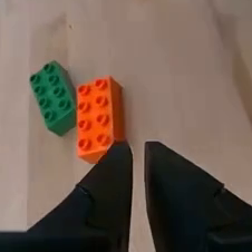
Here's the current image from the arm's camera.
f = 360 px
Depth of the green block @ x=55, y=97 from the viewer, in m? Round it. 0.31 m
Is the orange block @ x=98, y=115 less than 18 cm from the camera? nope
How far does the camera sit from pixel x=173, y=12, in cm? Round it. 31 cm
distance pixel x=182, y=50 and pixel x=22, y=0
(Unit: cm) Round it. 24 cm
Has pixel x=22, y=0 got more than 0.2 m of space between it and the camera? yep
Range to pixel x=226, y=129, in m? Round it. 0.25 m
